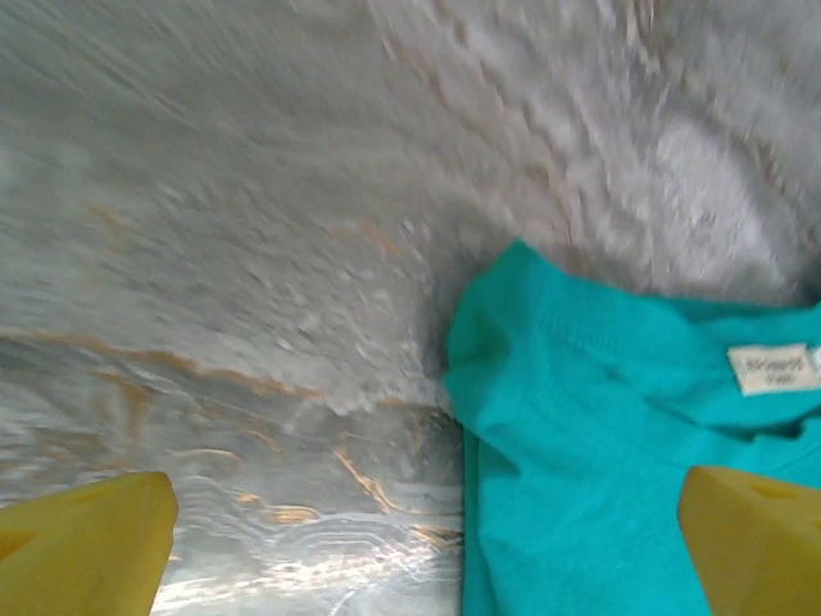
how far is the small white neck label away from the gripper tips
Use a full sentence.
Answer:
The Euclidean distance from the gripper fingertips to the small white neck label is 6.1 inches.
